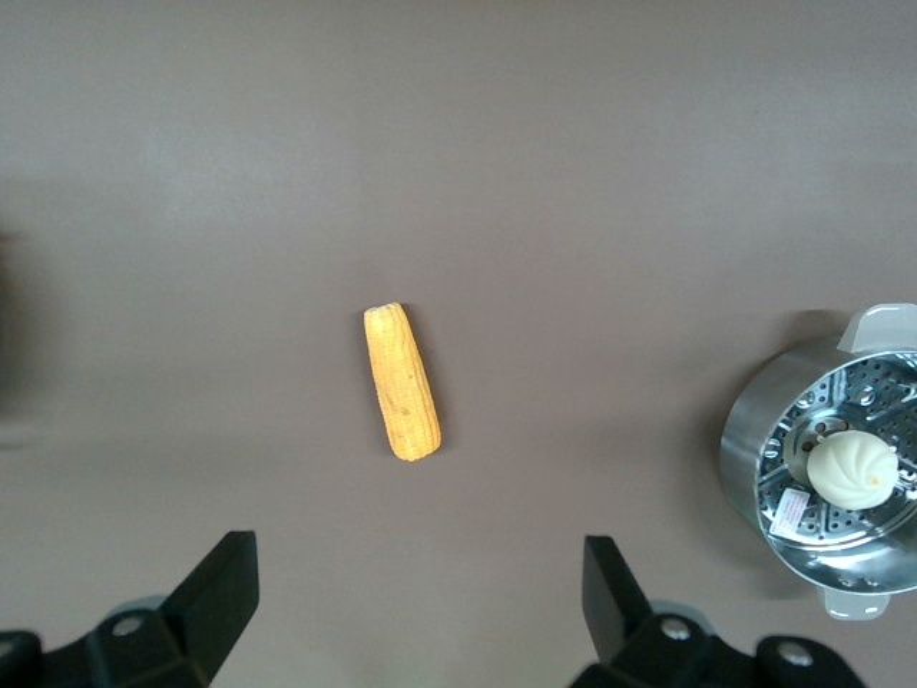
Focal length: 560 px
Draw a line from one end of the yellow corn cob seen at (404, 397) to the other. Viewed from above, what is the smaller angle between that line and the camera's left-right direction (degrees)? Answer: 76
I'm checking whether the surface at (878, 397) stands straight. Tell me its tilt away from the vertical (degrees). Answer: 81
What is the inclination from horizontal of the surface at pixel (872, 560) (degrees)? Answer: 82
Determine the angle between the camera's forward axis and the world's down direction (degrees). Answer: 11
